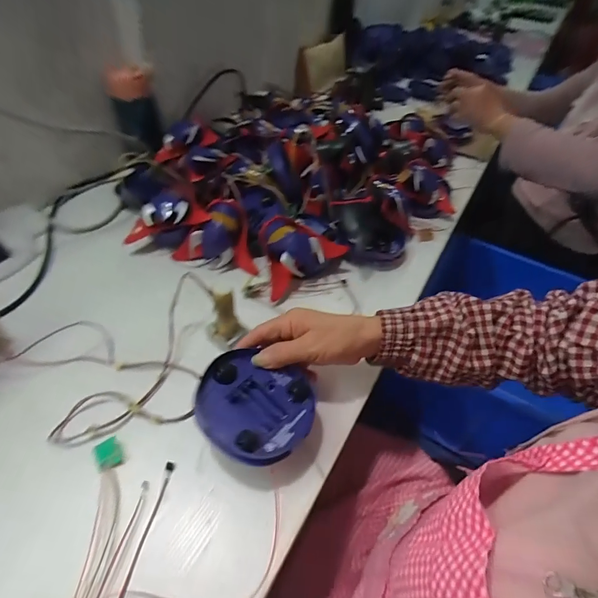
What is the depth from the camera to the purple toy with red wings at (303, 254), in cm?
52.4
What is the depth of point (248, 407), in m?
0.335
